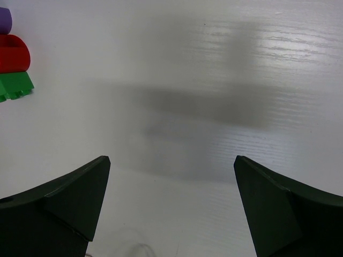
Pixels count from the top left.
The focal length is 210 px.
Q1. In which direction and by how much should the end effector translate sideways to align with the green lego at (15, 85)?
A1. left 160 millimeters

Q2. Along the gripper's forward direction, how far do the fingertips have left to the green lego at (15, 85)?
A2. approx. 95 millimeters

